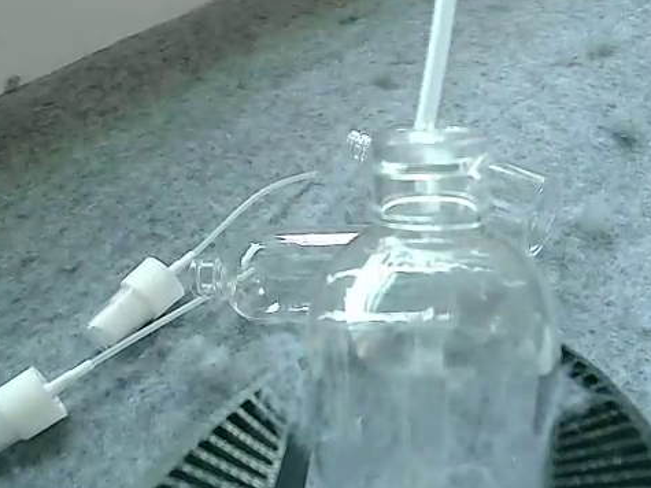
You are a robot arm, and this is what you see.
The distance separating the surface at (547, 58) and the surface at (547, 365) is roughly 37 centimetres.
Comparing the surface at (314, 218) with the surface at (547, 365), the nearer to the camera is the surface at (547, 365).
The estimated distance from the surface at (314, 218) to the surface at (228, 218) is 5 centimetres.
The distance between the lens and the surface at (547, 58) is 42 centimetres.
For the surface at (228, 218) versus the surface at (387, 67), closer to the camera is the surface at (228, 218).
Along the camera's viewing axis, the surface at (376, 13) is 50 centimetres out.
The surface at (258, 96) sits 42 centimetres from the camera.
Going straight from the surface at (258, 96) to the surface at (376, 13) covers 15 centimetres.
